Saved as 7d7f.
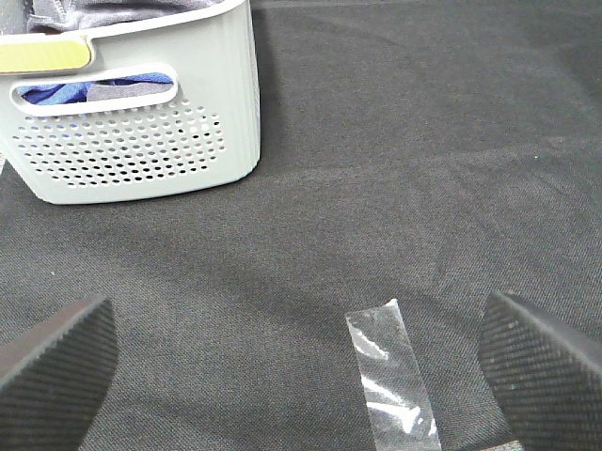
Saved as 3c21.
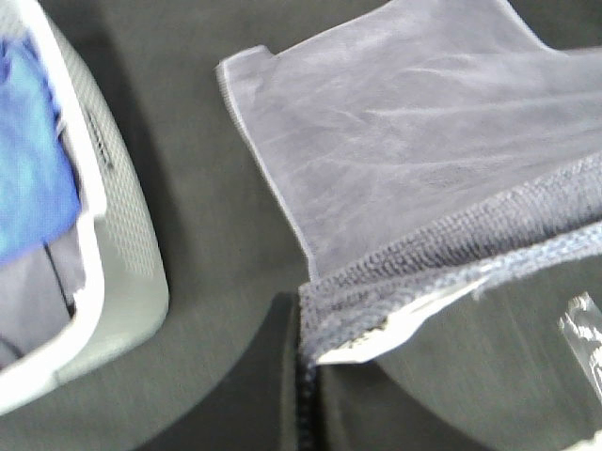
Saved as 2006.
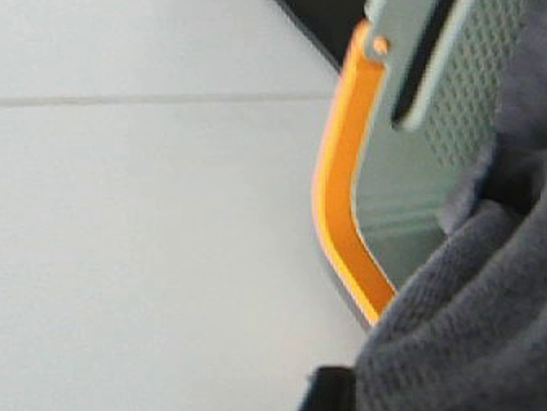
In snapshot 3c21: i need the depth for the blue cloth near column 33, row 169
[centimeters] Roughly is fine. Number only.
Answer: 41
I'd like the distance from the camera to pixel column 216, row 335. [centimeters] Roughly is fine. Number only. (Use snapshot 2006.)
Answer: 44
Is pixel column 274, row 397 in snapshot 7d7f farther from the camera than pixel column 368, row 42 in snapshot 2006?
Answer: No.
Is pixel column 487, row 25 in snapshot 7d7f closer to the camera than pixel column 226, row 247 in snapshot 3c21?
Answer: No.
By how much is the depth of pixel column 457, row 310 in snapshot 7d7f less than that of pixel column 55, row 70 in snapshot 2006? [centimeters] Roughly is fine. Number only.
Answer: 21
